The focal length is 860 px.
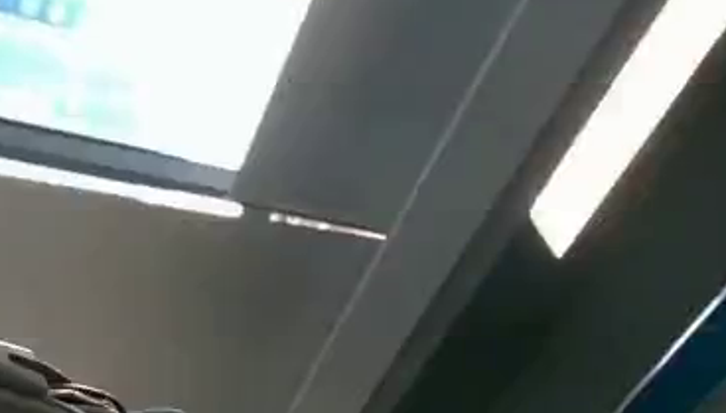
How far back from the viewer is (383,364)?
4.38 m

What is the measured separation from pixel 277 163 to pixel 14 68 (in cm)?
108.1

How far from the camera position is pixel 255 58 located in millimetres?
3386

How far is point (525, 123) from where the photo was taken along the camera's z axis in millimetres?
3569

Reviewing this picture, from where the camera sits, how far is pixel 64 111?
3.38m

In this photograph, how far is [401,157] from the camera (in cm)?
363.2

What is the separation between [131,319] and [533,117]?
2002 millimetres

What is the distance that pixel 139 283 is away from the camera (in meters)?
3.79

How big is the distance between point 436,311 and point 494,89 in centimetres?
119.2

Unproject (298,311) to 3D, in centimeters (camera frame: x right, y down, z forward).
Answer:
(-31.7, 51.1, 411.5)

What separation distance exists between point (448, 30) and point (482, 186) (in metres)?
0.76

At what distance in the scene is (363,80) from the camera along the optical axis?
131.52 inches

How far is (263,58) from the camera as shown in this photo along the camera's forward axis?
339.2 centimetres

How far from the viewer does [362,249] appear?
154.75 inches

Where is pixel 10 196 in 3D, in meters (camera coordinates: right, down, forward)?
(-1.422, -0.041, 3.353)

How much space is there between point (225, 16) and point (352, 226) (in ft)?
3.58

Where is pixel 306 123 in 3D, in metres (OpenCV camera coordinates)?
(-0.230, -0.323, 3.426)

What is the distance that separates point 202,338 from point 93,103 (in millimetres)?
1308
